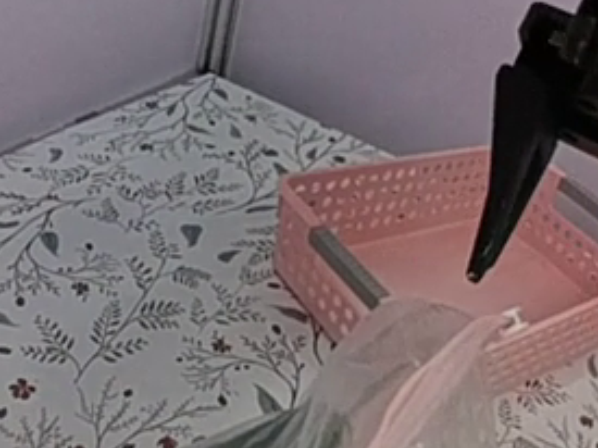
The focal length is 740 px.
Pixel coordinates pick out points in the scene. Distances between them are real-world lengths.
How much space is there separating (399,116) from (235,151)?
21.2 cm

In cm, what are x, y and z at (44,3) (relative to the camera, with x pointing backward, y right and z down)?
(-64.4, -23.8, -20.5)

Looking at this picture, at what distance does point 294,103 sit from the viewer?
0.91 metres

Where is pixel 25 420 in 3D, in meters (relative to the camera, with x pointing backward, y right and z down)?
(-0.422, -0.167, 0.121)

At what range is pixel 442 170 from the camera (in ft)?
2.17

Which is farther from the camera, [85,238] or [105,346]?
[85,238]

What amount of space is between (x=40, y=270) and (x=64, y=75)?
26.0cm

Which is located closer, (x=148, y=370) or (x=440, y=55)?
(x=148, y=370)

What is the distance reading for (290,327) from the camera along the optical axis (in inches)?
21.52

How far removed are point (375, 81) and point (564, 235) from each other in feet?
0.97

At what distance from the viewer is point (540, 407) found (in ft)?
1.72

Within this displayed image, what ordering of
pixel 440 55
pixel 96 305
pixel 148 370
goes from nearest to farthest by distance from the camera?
pixel 148 370
pixel 96 305
pixel 440 55

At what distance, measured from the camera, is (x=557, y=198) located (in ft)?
2.22

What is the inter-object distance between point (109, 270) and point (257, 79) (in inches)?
17.26

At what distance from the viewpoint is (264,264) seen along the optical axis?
1.975ft

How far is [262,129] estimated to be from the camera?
2.607 feet

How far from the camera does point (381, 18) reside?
0.81 metres
